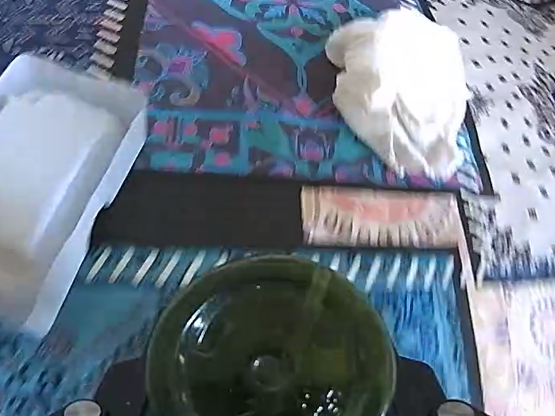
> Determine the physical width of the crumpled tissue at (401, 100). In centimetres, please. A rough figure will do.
~9 centimetres
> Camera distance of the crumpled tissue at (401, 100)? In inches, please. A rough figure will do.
~9 inches
